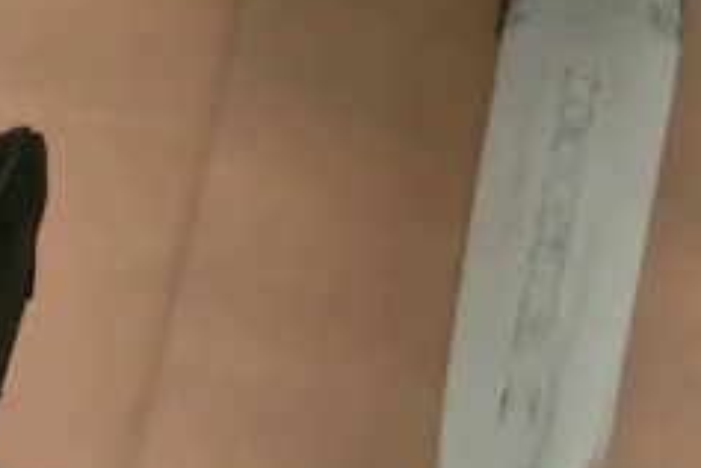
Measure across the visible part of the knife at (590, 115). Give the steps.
True size ≈ 4.2 cm
Edges: (493, 100), (666, 127)
Size in the image = √((666 − 493)² + (127 − 100)²) = 175 px
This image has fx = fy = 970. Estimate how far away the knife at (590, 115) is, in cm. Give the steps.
Distance from the camera = focal length × true size ÷ size in the image = 970 × 4.2 ÷ 175 = 23.3 cm
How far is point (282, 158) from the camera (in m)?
0.243
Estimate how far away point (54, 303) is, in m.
0.240
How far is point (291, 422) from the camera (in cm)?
23.3
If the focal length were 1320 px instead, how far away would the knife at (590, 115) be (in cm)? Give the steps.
Distance from the camera = focal length × true size ÷ size in the image = 1320 × 4.2 ÷ 175 = 31.7 cm
